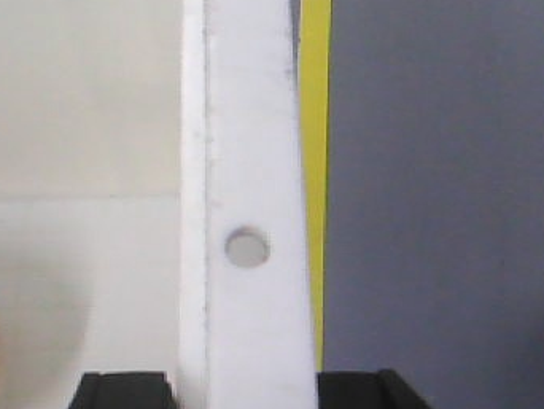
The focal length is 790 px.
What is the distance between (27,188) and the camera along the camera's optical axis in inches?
14.18

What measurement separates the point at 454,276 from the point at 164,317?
946mm

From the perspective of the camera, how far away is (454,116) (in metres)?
1.349

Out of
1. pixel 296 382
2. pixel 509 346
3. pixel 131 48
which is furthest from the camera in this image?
pixel 509 346

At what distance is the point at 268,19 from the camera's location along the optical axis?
12.1cm

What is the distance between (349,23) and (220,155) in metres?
1.402

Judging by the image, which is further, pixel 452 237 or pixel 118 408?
pixel 452 237

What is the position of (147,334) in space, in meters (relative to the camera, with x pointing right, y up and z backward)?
(-0.054, -0.057, -0.338)

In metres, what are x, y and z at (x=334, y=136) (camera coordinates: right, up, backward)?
(0.108, 0.119, -1.371)

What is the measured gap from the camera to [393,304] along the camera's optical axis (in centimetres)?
120.5

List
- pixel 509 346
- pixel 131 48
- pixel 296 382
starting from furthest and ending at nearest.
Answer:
pixel 509 346
pixel 131 48
pixel 296 382

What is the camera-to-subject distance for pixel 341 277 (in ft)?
4.020

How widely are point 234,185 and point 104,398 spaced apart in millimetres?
32

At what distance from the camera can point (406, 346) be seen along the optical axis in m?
1.175

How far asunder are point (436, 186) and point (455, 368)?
0.300m

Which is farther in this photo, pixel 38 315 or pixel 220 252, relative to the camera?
pixel 38 315

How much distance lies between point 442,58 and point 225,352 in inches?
54.37

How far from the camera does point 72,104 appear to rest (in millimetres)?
308

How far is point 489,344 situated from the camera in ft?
3.885

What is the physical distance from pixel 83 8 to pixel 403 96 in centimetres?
114.3

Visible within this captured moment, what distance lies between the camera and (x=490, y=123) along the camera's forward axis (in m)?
1.350

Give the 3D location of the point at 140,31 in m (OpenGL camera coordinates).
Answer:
(-0.046, 0.061, -0.277)

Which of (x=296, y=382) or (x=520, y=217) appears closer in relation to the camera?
(x=296, y=382)
